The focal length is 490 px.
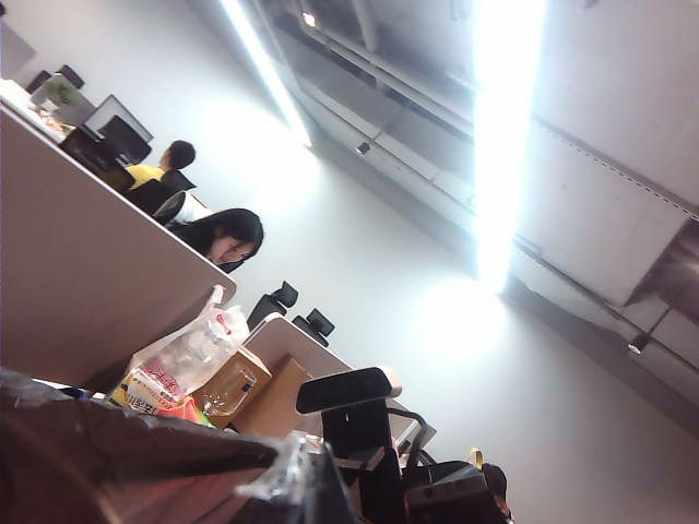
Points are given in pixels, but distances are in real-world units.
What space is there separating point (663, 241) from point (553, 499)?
265.5 cm

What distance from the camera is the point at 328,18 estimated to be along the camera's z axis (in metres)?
5.287

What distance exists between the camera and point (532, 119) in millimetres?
2836

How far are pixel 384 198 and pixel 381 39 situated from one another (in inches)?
69.00

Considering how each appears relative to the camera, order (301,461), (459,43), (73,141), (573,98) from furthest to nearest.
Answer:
(459,43), (73,141), (573,98), (301,461)

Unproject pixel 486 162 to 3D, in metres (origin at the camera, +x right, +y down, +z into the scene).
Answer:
(0.884, -0.703, 3.437)

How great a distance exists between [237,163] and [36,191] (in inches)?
219.68

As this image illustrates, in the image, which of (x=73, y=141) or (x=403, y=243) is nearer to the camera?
(x=73, y=141)

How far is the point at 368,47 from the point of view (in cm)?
490.2

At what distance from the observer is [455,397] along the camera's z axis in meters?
4.860

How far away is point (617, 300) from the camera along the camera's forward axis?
3945 millimetres

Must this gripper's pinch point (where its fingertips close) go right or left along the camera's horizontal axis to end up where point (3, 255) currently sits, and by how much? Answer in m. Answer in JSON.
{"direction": "left", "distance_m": 0.466}

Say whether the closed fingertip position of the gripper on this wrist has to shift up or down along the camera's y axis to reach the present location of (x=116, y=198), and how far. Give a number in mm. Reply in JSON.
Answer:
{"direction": "up", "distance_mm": 133}

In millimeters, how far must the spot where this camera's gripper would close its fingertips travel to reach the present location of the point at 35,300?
801

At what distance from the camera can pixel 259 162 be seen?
625.7cm

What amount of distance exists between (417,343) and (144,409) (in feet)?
14.480

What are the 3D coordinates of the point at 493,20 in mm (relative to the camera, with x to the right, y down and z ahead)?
(625, -1134, 2320)

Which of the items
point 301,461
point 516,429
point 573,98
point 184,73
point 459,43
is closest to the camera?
point 301,461

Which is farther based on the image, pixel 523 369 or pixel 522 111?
pixel 523 369

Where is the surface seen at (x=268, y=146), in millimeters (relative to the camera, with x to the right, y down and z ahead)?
(-1162, -1495, 6346)

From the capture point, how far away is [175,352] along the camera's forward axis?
95.3 centimetres

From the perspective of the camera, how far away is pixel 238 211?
2.132 metres

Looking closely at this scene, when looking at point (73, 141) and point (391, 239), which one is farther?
point (391, 239)

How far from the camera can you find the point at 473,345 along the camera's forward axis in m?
5.043

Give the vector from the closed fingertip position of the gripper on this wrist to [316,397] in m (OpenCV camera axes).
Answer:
(-0.021, 0.059, 0.261)

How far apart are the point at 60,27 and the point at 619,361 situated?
6.029 meters

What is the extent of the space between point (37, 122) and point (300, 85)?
298.8cm
